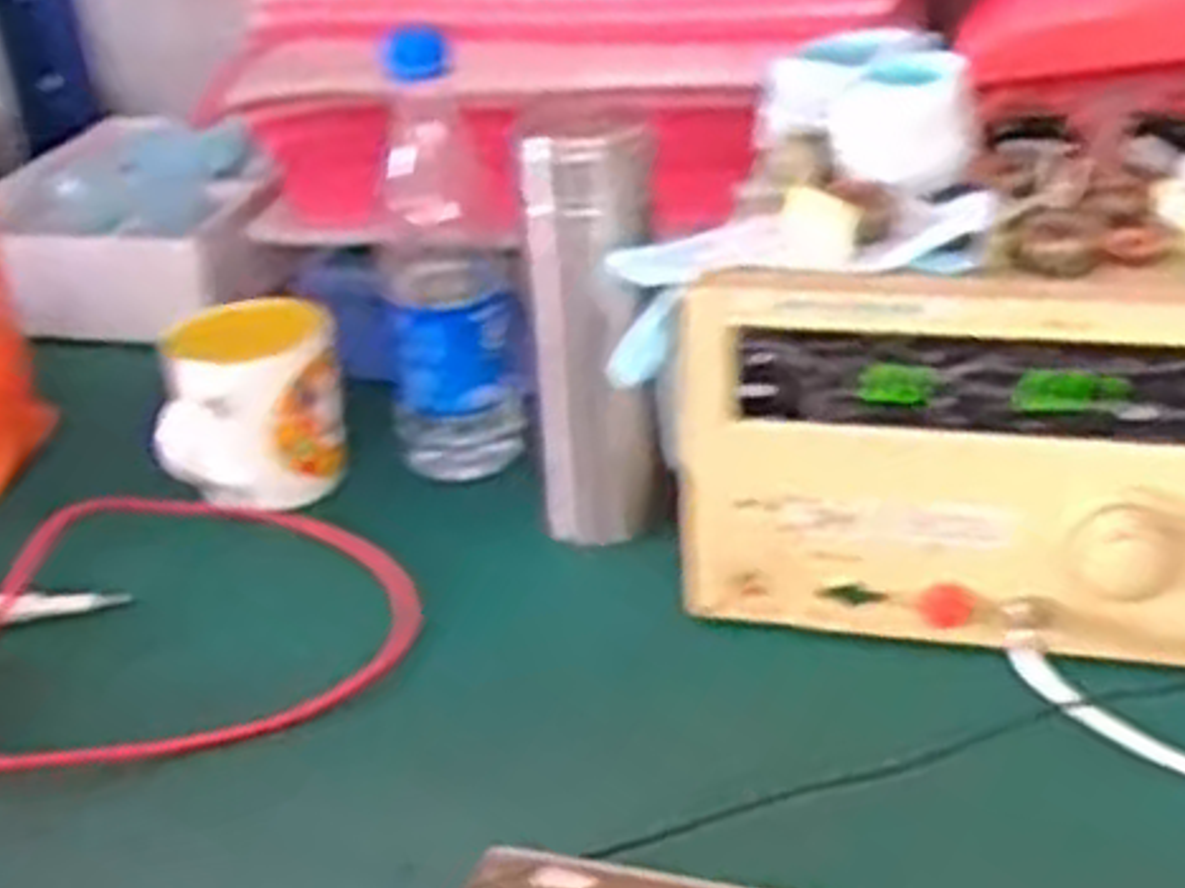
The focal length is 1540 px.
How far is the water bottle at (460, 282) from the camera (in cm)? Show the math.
Edge pixels: (416, 25), (472, 483)
Real size ≈ 24.7 cm
Size in pixels = √((472 − 416)² + (483 − 25)²) = 461 px
Depth = focal length × real size / size in pixels = 1540 × 24.7 / 461 = 82.5 cm
